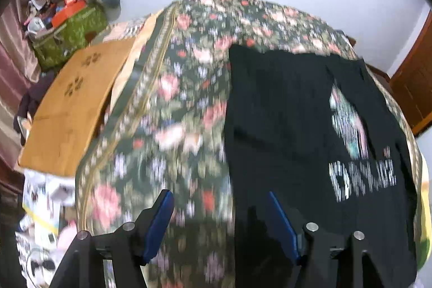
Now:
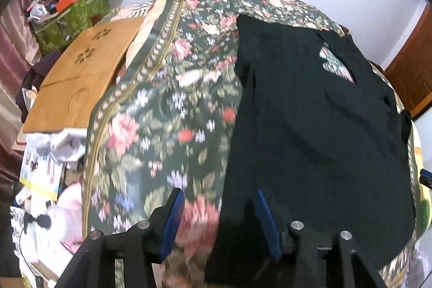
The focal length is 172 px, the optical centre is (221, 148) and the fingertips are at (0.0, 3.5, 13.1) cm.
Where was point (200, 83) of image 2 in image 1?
[180, 151]
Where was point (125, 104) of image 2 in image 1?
[104, 172]
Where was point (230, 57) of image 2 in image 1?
[220, 103]
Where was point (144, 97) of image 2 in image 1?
[122, 165]
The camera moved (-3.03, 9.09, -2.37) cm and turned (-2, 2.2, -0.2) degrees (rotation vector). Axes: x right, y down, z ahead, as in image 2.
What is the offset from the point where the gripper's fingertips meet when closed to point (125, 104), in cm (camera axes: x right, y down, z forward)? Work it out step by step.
Same point in image 1: (104, 172)
Lens distortion: too large to triangulate
Depth by eye ≈ 21.8 cm
Right of the camera ≈ -14.0 cm
Down from the camera ≈ -6.5 cm
From the fingertips = (right, down, depth) - fingertips = (-14.0, -6.5, 21.8) - (0.0, 3.5, 13.1) = (-14.0, -10.0, 8.7) cm
Would the fingertips close on that exact spot? no
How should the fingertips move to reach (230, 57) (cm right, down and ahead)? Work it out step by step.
Same point in image 1: (220, 103)
Lens distortion: too large to triangulate
Depth by eye ≈ 29.6 cm
Right of the camera ≈ 1.9 cm
Down from the camera ≈ -17.4 cm
From the fingertips = (right, down, depth) - fingertips = (1.9, -17.4, 29.6) - (0.0, 3.5, 13.1) = (1.9, -20.9, 16.5) cm
Would the fingertips close on that exact spot? no
